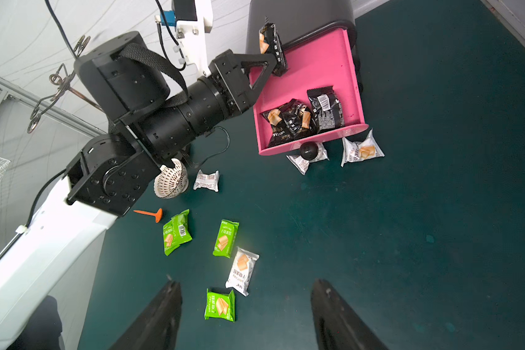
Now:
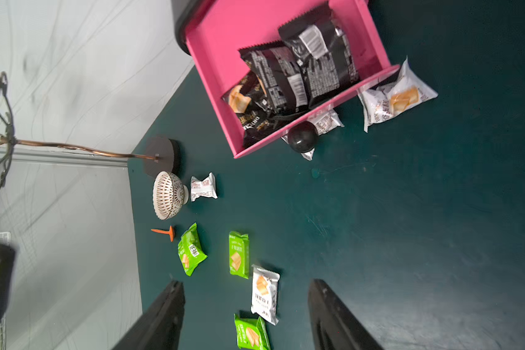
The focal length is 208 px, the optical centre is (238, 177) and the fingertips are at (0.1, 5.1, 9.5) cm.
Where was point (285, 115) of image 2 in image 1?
[303, 133]
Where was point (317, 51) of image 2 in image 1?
[325, 107]
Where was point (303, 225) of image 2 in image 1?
[286, 221]
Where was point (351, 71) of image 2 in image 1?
[341, 121]
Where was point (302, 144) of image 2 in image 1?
[308, 154]
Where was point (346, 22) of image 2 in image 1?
[342, 98]
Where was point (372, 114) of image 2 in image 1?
[348, 155]
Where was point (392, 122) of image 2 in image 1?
[357, 164]
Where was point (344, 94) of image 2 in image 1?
[339, 131]
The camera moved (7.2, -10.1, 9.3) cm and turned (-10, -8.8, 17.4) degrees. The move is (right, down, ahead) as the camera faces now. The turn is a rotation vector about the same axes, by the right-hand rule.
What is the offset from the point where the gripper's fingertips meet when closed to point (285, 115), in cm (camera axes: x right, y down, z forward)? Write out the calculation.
In image 1: (303, 133)
Lens distortion: small
With the camera's turn undone = (303, 133) rotated by (10, 8.8, -17.4) degrees = (321, 64)
Disparity in y = 64 − 115 = -51 px
Pixels from centre = 64 − 177 = -113 px
Depth = (focal length × move down − pixels from centre × move ahead) / disparity = (208 × (-10.1) − (-113) × 9.3) / (-51) = (-2100.8 − (-1050.9)) / (-51) = -1049.9 / (-51) = 20.6 cm
Right of the camera ≈ 4.6 cm
Down from the camera ≈ -5.7 cm
From the fingertips = (right, down, depth) − fingertips = (4.6, -5.7, 20.6) − (0.1, 5.1, 9.5) = (4.5, -10.8, 11.1) cm
Between the fingers? no
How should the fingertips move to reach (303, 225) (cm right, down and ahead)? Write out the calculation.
In image 1: (286, 221)
Lens distortion: small
With the camera's turn undone = (286, 221) rotated by (10, 8.8, -17.4) degrees = (326, 164)
Disparity in y = 164 − 225 = -61 px
Pixels from centre = 164 − 177 = -13 px
Depth = (focal length × move down − pixels from centre × move ahead) / disparity = (208 × (-10.1) − (-13) × 9.3) / (-61) = (-2100.8 − (-120.9)) / (-61) = -1979.9 / (-61) = 32.5 cm
Right of the camera ≈ 10.2 cm
Down from the camera ≈ 7.0 cm
From the fingertips = (right, down, depth) − fingertips = (10.2, 7.0, 32.5) − (0.1, 5.1, 9.5) = (10.1, 1.9, 23.0) cm
Between the fingers? no
